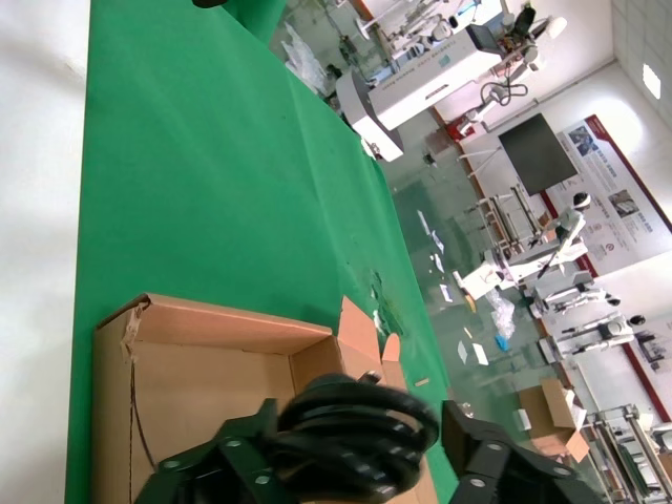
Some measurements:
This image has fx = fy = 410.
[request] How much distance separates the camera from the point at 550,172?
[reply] Approx. 623.9 centimetres
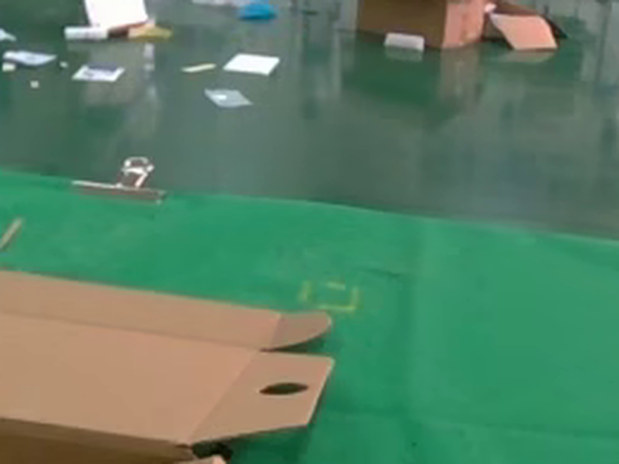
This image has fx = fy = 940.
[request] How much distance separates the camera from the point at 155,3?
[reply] Approx. 455.7 centimetres
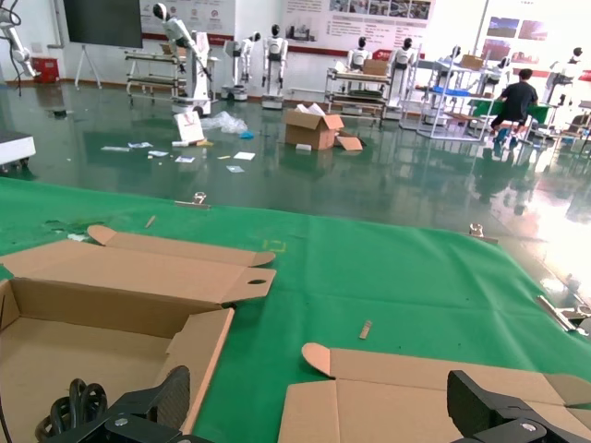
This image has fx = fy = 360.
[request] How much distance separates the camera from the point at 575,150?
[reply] Approx. 528.4 centimetres
